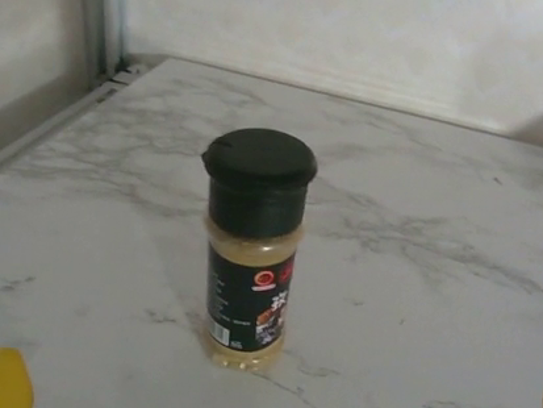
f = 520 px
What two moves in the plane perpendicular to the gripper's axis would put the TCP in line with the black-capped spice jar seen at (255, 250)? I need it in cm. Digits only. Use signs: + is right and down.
-1.2, 3.1
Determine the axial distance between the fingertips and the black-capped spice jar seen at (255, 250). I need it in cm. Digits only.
9.1
